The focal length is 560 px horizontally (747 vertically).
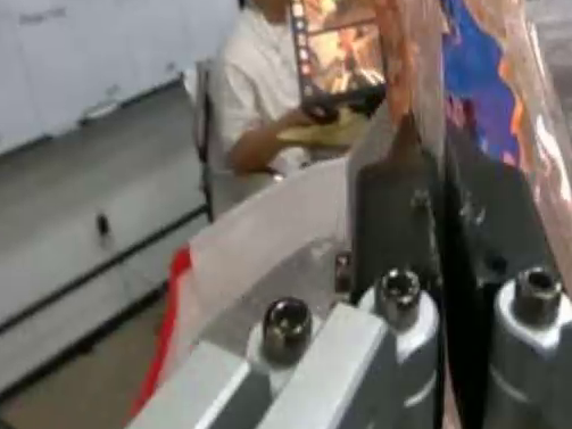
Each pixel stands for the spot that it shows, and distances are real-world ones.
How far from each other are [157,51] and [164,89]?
0.474 feet

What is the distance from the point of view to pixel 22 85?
2494 mm

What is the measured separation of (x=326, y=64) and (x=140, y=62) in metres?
1.727

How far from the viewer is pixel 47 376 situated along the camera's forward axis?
9.151ft

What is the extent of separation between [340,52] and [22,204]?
6.201 feet

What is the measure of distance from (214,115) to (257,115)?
18.5 centimetres

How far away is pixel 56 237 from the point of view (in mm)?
2778

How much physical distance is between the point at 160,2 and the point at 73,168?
0.742 meters

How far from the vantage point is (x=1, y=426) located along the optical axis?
82.31 inches

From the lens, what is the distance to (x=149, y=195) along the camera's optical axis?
10.054 feet

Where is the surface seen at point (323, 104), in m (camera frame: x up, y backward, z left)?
(0.200, -1.323, -0.093)

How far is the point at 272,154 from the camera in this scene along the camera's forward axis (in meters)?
1.783

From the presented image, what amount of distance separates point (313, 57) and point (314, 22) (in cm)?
6.4

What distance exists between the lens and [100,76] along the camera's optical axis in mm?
2698

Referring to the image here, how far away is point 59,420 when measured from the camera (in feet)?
8.175

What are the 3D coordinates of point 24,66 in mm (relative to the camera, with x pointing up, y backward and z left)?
(474, -2498, 1084)

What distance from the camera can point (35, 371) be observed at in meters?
2.752

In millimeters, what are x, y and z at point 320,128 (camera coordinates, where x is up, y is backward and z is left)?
(193, -1630, -105)
